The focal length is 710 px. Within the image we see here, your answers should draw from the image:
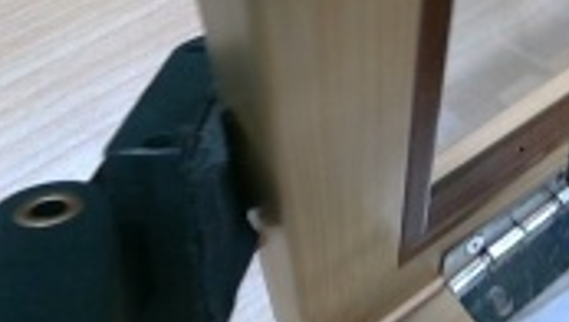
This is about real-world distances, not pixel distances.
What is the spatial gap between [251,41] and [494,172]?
6.7 centimetres

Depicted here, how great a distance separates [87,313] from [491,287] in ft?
0.281

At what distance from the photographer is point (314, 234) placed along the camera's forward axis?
0.087 metres

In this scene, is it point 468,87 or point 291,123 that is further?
point 468,87

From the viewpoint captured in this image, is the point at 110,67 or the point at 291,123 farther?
the point at 110,67

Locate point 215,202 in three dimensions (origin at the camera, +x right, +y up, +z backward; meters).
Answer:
(-0.008, -0.005, -0.083)

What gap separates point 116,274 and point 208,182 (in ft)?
0.057

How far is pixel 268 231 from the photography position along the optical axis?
9.2cm

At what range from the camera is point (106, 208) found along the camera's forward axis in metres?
0.076

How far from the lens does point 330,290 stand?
3.89 inches

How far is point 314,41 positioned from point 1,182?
0.543 ft

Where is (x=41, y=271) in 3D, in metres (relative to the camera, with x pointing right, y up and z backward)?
(-0.021, -0.010, -0.067)

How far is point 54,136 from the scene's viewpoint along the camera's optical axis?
8.53 inches

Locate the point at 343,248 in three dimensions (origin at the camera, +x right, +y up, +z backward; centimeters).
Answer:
(0.8, -1.1, -9.3)

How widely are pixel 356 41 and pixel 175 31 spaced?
6.78 inches

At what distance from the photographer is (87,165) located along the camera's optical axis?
0.699 ft

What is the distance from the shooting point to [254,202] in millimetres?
90

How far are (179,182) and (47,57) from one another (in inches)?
6.52

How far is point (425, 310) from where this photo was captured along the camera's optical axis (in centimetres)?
12.4

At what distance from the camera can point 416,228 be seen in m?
0.102
